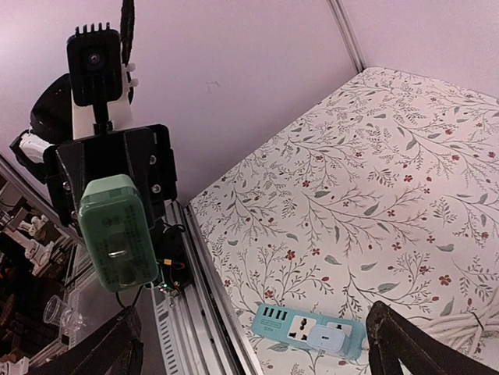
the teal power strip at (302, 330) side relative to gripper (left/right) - Right.
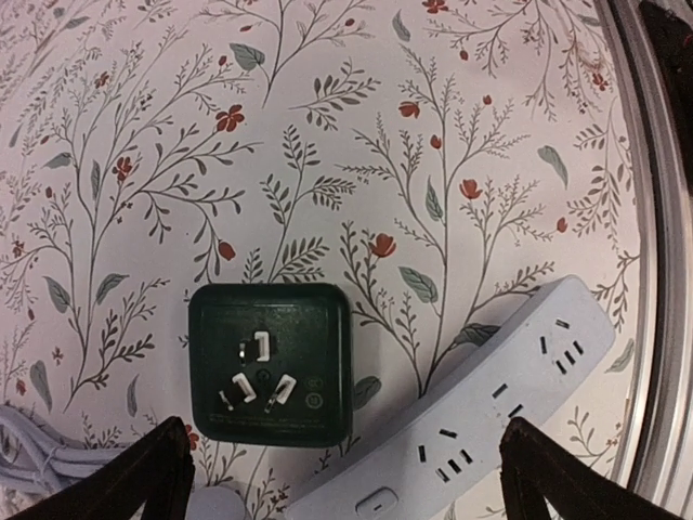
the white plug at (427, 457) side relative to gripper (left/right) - Right.
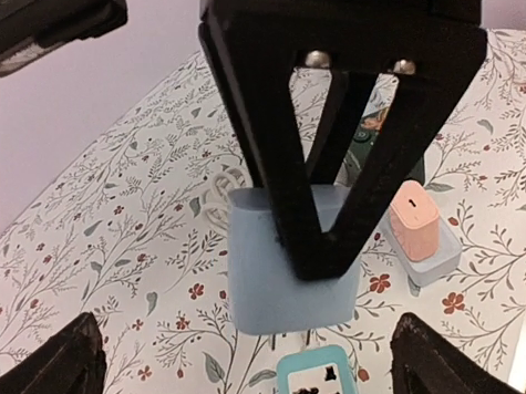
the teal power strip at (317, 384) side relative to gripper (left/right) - Right.
